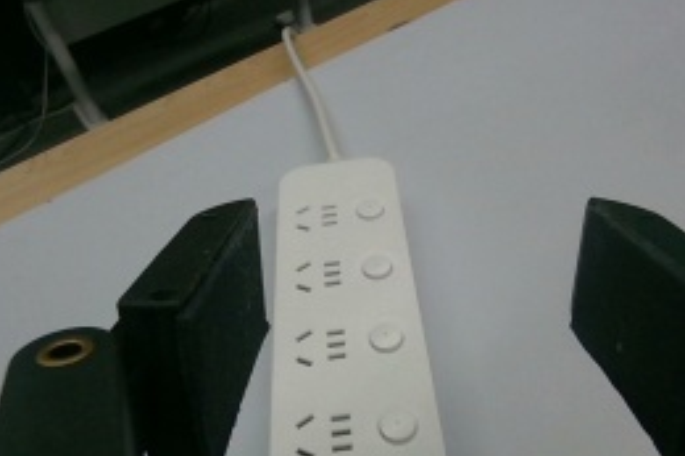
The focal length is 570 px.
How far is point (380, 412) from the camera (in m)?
0.232
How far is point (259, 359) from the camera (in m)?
0.293
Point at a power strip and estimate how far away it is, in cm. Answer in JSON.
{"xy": [356, 446], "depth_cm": 22.3}
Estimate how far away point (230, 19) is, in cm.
223.4
